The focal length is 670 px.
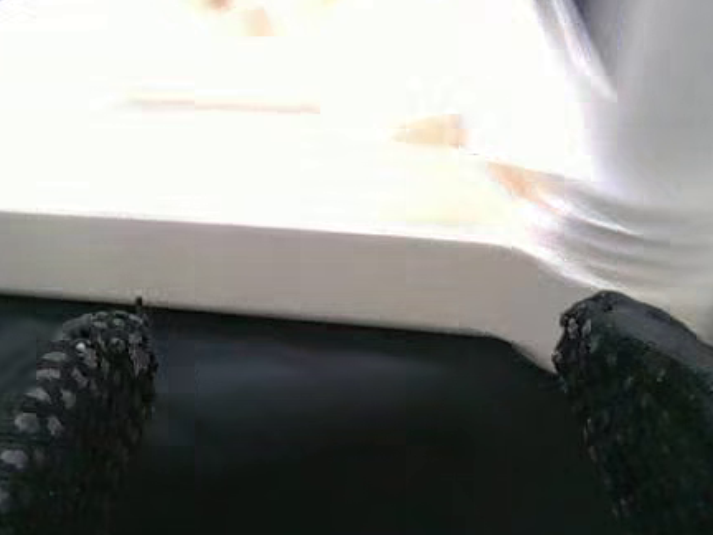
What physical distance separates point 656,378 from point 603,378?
1.1 cm

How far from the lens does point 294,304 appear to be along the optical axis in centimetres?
20.8

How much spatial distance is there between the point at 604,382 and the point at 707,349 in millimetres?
13

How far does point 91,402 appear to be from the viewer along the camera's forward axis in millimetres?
75

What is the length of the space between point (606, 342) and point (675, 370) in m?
0.014

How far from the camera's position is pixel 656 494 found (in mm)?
76

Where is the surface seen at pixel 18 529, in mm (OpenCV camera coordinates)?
(-30, 23, 56)

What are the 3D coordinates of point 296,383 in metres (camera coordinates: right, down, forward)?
(-0.018, 0.035, 0.199)

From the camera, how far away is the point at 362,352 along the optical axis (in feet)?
0.673

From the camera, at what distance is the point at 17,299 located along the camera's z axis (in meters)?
0.217

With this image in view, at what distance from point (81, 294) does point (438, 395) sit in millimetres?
118

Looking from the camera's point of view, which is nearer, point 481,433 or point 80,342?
point 80,342

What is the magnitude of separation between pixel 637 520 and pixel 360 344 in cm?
13.2

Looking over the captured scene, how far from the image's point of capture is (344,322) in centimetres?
21.1

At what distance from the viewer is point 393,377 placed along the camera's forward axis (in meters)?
0.199

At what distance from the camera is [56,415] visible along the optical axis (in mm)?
67

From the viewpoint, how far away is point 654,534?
7.6cm

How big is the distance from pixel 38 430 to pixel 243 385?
0.135m

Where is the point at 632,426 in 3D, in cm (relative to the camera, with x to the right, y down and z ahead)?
(3.2, 1.9, 8.0)
